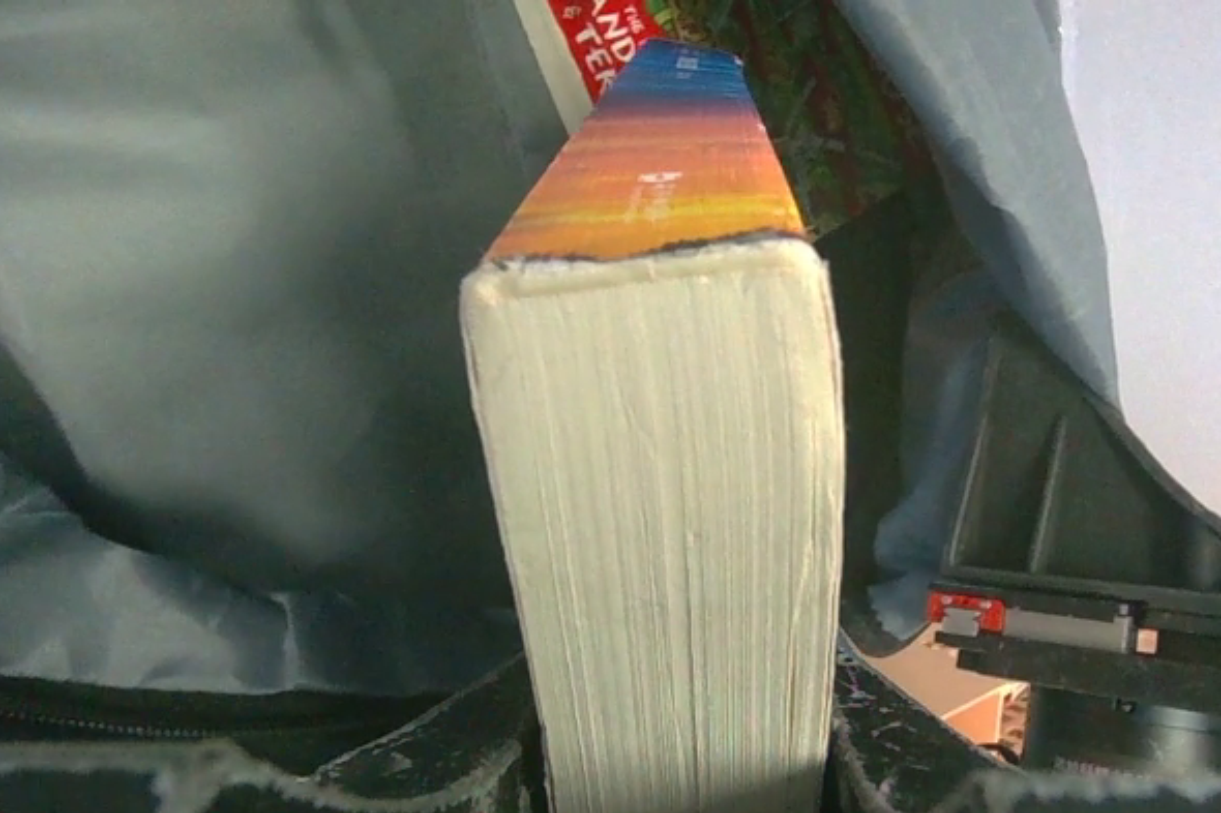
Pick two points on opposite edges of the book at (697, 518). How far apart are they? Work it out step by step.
Real size ≈ 2.6 cm
Endpoints: (505, 546), (844, 497)
Size in pixels = √((844 - 505)² + (546 - 497)²) = 343 px
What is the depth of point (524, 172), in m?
0.313
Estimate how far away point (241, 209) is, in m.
0.252
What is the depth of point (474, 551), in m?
0.326
